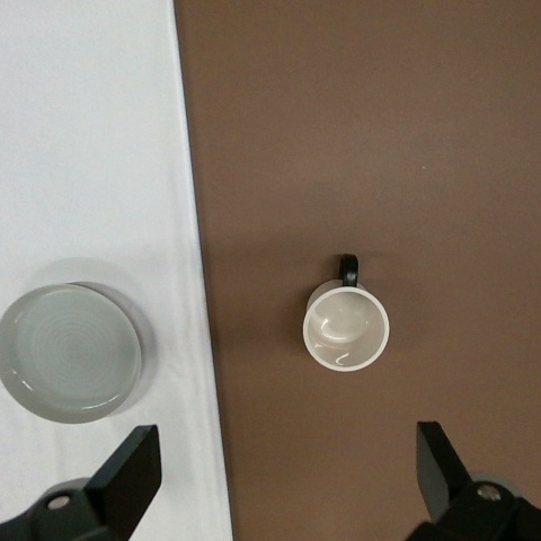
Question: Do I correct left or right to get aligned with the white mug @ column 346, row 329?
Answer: right

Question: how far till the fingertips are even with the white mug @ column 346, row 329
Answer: 15.6 inches

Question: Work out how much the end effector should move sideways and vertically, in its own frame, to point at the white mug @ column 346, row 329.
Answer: right: 2.1 inches; down: 2.4 inches

